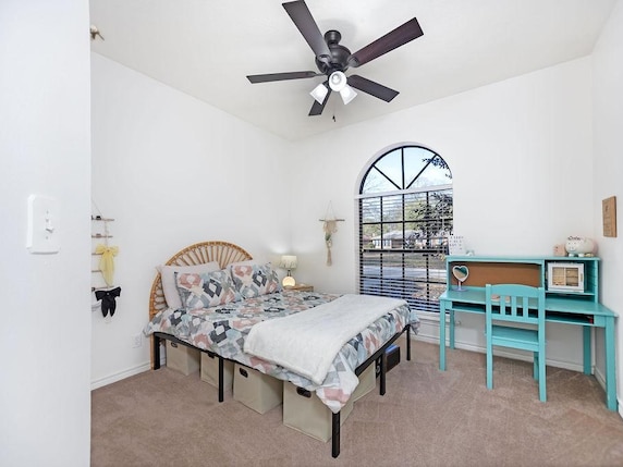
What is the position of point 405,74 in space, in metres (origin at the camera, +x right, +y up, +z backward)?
(0.96, 1.61, -2.89)

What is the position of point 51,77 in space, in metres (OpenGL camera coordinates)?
(-0.62, 0.37, -0.72)

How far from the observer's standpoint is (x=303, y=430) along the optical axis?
6.22 feet

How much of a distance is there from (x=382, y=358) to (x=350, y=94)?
85.6 inches

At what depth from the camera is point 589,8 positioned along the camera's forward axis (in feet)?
6.66

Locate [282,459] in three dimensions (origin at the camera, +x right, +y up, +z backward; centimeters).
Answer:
(-16, -131, -167)

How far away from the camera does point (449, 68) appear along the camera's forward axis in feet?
9.12

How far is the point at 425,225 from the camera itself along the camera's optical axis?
365cm

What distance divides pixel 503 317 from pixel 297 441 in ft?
6.12

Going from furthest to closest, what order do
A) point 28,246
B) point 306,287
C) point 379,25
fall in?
point 306,287, point 379,25, point 28,246

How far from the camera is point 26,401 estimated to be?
65 centimetres

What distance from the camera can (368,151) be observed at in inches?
156

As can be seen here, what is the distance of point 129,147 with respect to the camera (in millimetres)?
2846

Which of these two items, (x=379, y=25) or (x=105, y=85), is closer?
(x=379, y=25)

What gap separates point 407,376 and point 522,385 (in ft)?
3.04

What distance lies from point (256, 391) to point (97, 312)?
160cm

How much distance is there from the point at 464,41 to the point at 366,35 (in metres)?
0.86

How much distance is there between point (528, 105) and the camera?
2.86 metres

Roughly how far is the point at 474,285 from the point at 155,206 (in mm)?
3537

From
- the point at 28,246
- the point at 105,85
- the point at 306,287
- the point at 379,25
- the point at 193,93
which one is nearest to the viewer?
the point at 28,246

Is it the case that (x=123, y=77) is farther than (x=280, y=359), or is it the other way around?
(x=123, y=77)

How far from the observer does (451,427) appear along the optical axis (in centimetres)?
189

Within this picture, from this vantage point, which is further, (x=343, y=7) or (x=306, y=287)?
(x=306, y=287)
